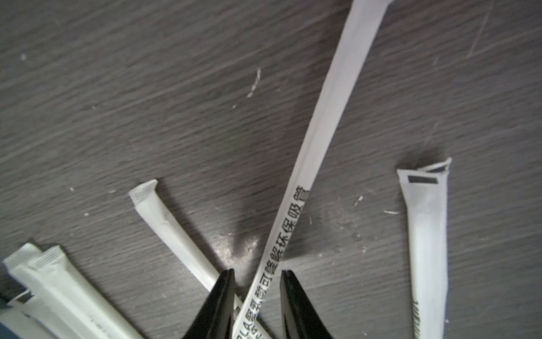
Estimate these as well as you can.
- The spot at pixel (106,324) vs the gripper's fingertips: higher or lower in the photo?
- Lower
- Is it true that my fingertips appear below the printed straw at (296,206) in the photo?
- Yes
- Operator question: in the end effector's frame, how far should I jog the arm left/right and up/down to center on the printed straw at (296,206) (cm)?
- 1.6 centimeters right, 3.0 centimeters up
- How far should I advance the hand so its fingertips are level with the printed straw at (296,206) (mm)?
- Roughly 16 millimeters
